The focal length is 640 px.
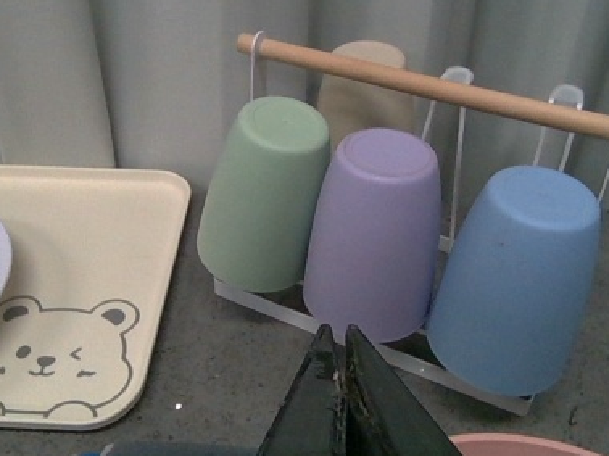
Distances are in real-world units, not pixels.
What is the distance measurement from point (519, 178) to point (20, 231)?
401 millimetres

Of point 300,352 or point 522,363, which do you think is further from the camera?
point 300,352

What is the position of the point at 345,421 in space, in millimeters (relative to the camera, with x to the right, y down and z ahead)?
(5, 24, 83)

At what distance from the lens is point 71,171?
579mm

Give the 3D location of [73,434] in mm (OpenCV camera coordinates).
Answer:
(-138, 123, 379)

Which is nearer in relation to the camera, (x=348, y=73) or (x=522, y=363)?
(x=522, y=363)

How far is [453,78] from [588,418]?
23.2 centimetres

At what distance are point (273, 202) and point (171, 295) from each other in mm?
154

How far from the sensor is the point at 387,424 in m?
0.078

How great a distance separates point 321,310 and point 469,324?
8.7cm

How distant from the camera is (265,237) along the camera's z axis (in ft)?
1.246

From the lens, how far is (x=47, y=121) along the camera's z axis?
1.789 feet

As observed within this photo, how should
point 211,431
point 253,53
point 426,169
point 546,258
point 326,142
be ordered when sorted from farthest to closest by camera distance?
point 253,53
point 211,431
point 326,142
point 426,169
point 546,258

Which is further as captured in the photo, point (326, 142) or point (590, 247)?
point (326, 142)

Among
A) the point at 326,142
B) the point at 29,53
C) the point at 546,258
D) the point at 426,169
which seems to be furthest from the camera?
the point at 29,53

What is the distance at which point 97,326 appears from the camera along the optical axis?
0.446 meters

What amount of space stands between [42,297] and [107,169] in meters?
0.156

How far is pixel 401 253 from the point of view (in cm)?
34.2

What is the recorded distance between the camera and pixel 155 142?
0.572m

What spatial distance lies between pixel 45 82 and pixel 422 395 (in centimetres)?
38.1

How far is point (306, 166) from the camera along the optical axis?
355 millimetres

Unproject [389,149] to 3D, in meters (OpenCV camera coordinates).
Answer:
(0.044, -0.042, 0.341)

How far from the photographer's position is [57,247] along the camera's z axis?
511 mm
